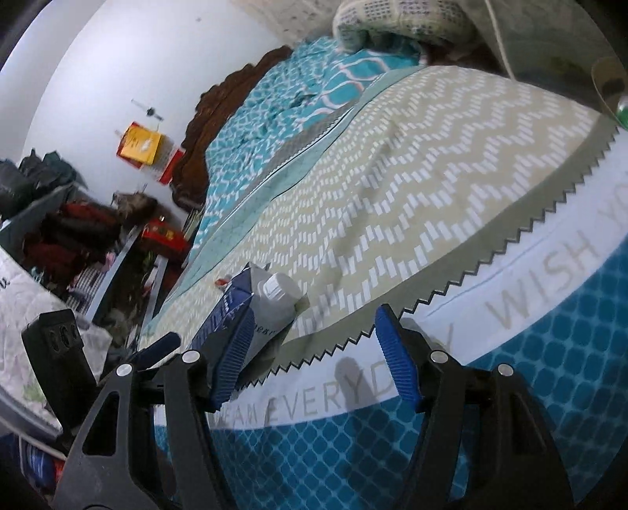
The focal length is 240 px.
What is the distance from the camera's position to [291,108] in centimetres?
93.2

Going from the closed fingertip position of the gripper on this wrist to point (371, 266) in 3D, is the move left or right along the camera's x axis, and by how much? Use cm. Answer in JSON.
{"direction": "right", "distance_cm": 3.8}

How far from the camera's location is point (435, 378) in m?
0.065

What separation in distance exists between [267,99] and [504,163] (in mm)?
1868

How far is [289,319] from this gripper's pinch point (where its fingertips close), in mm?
60

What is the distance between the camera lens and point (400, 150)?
199mm

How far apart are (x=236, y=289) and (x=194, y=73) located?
2349 mm

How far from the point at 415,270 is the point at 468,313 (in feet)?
0.142

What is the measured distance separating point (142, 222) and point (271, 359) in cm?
222.0

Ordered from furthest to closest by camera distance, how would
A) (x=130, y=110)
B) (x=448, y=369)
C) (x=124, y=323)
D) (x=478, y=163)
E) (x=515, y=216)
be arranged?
(x=130, y=110) → (x=124, y=323) → (x=478, y=163) → (x=515, y=216) → (x=448, y=369)

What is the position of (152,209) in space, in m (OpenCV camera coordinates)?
(-1.486, -0.389, 1.845)

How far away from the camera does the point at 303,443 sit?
0.114 metres

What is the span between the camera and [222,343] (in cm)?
8.4

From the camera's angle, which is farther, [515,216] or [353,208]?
[353,208]

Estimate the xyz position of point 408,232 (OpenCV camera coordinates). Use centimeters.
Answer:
(6.2, -1.3, 14.9)

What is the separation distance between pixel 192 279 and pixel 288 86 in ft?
4.775

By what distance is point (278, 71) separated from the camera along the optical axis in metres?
1.566

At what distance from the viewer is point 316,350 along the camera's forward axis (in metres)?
0.152

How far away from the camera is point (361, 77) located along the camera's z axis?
0.425 m

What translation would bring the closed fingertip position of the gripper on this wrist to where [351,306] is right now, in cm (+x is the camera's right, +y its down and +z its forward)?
(2.3, -0.1, 2.4)

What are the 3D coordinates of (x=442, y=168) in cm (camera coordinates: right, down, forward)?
(9.5, -6.1, 15.1)

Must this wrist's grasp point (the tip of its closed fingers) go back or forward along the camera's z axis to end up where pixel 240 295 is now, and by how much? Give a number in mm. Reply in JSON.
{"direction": "forward", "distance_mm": 43}

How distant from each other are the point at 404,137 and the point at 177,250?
2.060 meters

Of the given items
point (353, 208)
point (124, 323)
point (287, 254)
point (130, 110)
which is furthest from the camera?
point (130, 110)

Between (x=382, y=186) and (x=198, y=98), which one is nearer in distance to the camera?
(x=382, y=186)

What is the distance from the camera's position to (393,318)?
9.9 cm

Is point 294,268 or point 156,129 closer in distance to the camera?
point 294,268
